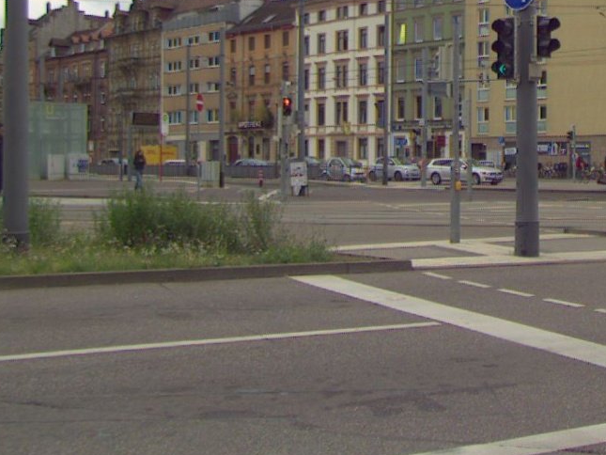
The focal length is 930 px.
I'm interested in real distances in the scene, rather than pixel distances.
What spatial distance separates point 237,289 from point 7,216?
3.60 metres

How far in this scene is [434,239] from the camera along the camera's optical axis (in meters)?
14.4

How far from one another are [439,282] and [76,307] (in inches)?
142

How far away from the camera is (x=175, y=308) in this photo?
823 centimetres

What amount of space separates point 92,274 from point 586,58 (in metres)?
64.5

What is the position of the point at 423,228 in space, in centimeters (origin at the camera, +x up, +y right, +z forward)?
(-3, 218, 1655)

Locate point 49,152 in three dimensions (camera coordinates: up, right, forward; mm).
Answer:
(4020, -13626, 52978)

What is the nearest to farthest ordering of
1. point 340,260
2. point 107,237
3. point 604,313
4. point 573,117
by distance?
point 604,313 < point 340,260 < point 107,237 < point 573,117

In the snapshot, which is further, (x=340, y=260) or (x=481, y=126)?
(x=481, y=126)

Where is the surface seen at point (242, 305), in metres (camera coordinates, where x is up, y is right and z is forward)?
(-0.64, -0.49, 8.24)

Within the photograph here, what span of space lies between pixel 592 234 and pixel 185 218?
260 inches

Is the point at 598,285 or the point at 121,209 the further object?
the point at 121,209

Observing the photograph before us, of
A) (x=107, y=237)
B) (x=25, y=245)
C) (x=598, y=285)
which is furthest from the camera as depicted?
(x=107, y=237)

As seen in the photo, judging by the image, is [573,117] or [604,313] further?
[573,117]

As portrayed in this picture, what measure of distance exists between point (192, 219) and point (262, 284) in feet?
10.9

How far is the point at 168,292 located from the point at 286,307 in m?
1.41

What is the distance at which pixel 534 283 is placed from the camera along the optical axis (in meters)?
9.47

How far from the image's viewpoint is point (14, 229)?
1146 centimetres

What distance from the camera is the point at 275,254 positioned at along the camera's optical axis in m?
10.9

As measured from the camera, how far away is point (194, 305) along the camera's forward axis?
8294mm

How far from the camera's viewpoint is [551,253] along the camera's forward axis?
11825mm

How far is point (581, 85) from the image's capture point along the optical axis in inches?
2707

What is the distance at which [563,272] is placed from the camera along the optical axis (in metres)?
10.3
